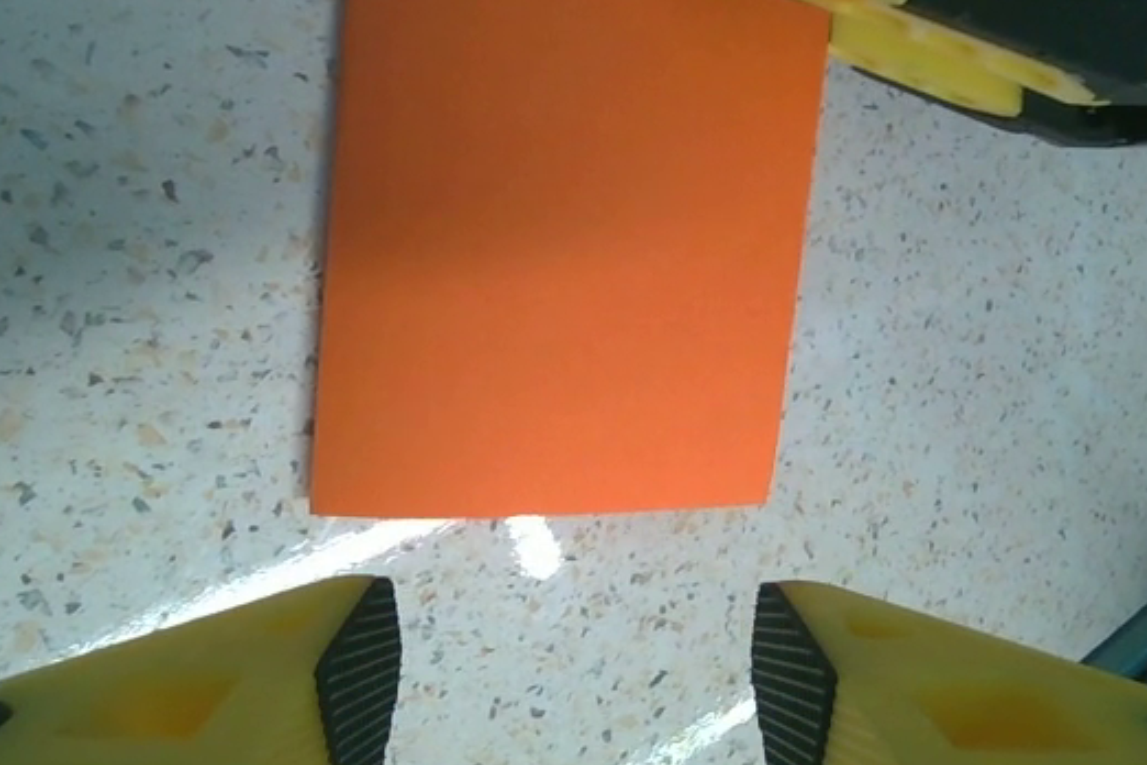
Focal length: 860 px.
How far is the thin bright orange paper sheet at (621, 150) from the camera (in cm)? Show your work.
True size ≈ 9.6 cm
Opposite edges: (336, 131), (812, 163)
Size in pixels = sqrt((812 - 336)^2 + (163 - 131)^2) = 477 px
Depth = focal length * true size / size in pixels = 860 * 9.6 / 477 = 17.3 cm
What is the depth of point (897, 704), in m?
0.064
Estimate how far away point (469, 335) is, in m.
0.163
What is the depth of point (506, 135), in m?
0.158
